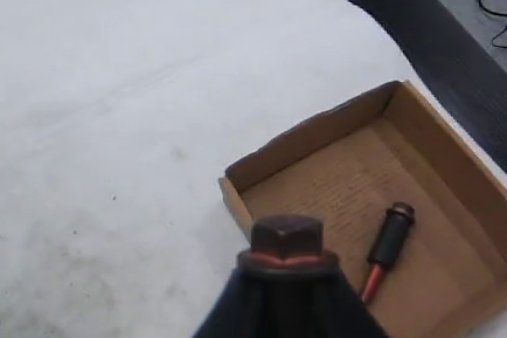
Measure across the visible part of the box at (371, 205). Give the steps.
Physical size ≈ 16.6 cm
Edge pixels: (299, 122), (475, 325)
Apparent size = √((475 − 299)² + (325 − 122)²) = 269 px
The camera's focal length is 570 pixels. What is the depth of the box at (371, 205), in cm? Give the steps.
Depth = focal length × physical size ÷ apparent size = 570 × 16.6 ÷ 269 = 35.2 cm
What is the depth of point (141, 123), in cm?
41.9
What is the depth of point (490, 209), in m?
0.391
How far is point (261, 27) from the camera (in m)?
0.467
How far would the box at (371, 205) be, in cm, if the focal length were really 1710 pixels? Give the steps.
Depth = focal length × physical size ÷ apparent size = 1710 × 16.6 ÷ 269 = 105.5 cm
